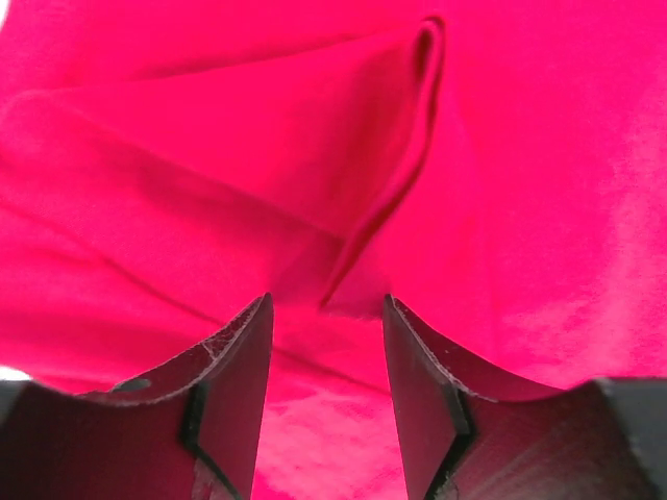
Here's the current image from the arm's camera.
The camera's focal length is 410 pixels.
Query: Looking down from my wrist, is the cloth @ x=454, y=156 off to my left? Reply YES or NO.
Result: NO.
Query: Going 5 cm along the direction the fingers point: short of the cloth @ x=454, y=156 still? Reply YES or NO.
Result: NO.
